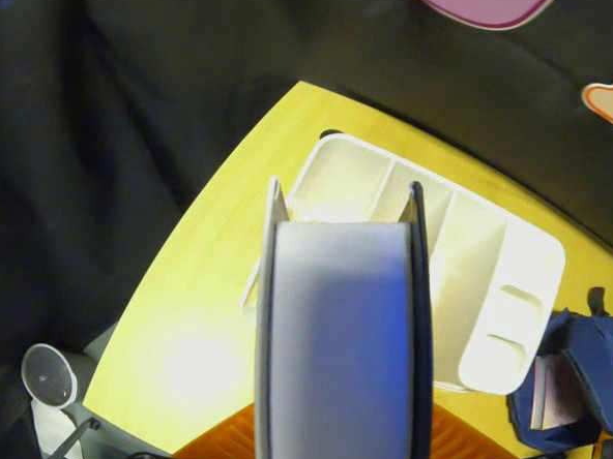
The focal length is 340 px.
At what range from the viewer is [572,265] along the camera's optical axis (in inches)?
21.86

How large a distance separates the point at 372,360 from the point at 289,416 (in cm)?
2.5

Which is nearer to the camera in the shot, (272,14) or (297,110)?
(272,14)

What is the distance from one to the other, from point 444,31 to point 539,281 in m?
0.386

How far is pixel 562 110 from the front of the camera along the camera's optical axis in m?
0.334

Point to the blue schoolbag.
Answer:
(593,373)

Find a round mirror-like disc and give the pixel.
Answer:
(49,375)

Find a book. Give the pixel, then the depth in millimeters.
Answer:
(341, 363), 72 millimeters

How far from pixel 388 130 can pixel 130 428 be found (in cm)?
73.1

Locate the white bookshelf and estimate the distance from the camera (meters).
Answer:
[480, 291], 0.346 meters

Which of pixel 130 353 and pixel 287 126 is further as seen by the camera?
pixel 287 126

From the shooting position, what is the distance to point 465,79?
0.392 meters

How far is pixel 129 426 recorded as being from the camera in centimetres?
35.3

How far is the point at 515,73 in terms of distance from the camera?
0.331m

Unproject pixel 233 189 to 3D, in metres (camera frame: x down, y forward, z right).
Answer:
(-0.072, 0.513, -0.116)

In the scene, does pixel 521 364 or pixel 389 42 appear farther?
pixel 389 42

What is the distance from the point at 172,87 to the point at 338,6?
32.9 cm

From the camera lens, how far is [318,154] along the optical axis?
35.6 cm

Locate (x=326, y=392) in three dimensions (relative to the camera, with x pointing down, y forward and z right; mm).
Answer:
(43, 69, 4)

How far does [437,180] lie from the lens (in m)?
0.349

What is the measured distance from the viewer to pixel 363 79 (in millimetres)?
504
